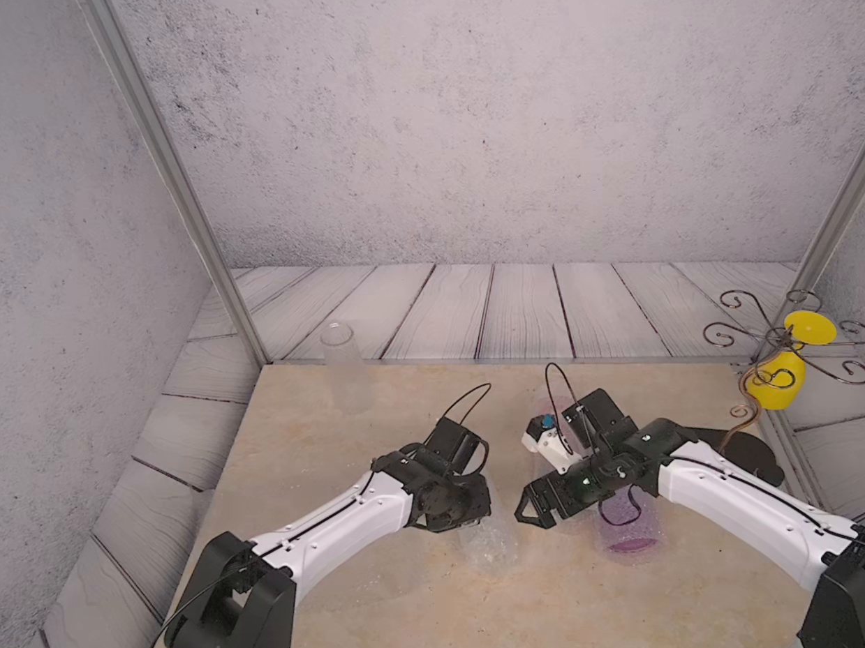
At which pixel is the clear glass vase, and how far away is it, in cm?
(343, 358), 102.4 cm
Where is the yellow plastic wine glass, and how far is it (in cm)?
(775, 385), 74.7 cm
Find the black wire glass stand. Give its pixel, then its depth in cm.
(779, 352), 83.3 cm
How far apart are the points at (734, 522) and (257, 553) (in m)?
0.454
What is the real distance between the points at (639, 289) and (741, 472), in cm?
67.2
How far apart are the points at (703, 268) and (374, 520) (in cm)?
87.6
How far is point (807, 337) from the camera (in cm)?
82.2
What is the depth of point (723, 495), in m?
0.527
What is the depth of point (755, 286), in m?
1.120
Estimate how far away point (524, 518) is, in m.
0.761
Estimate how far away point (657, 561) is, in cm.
89.6
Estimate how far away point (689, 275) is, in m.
1.104
